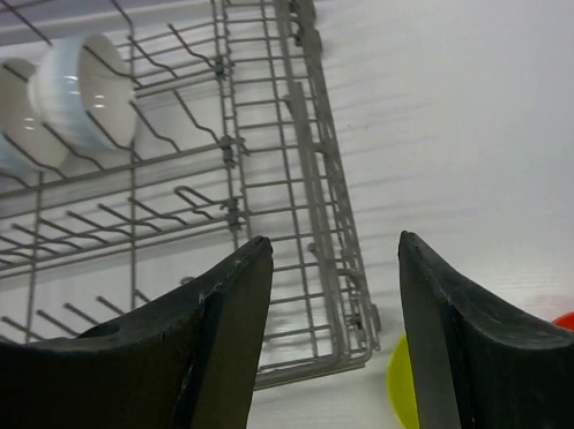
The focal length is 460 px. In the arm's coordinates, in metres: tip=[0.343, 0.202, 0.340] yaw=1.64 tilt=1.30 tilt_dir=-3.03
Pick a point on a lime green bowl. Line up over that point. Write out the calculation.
Lime green bowl: pixel (401, 393)
Spot straight below the gripper: (392, 341)
Gap right in the image ≈ 0.008 m
Gap up in the image ≈ -0.046 m
Image right, in the arm's axes = (cos(yaw), sin(yaw)) = (cos(1.64), sin(1.64)) = (-0.069, 0.998)
Image up, in the arm's axes = (-sin(yaw), cos(yaw)) = (-0.998, -0.069)
Move = gap right · image right + gap up · image up = 0.008 · (-0.069, 0.998) + (-0.046) · (-0.998, -0.069) = (0.045, 0.011) m
Goal = tip + move = (0.343, 0.202) + (0.045, 0.011) = (0.388, 0.213) m
Distance to move = √(0.045² + 0.011²) = 0.046 m
Already lined up (within 0.02 m)? 0.046 ≥ 0.02, so no
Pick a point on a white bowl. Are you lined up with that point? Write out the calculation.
White bowl: pixel (75, 84)
Spot straight below the gripper: (392, 341)
Gap right in the image ≈ -0.262 m
Gap up in the image ≈ 0.206 m
Image right, in the arm's axes = (cos(yaw), sin(yaw)) = (cos(1.64), sin(1.64)) = (-0.069, 0.998)
Image up, in the arm's axes = (-sin(yaw), cos(yaw)) = (-0.998, -0.069)
Move = gap right · image right + gap up · image up = -0.262 · (-0.069, 0.998) + 0.206 · (-0.998, -0.069) = (-0.188, -0.276) m
Goal = tip + move = (0.343, 0.202) + (-0.188, -0.276) = (0.155, -0.074) m
Distance to move = √((-0.188)² + (-0.276)²) = 0.334 m
Lined up (within 0.02 m)? 0.334 ≥ 0.02, so no
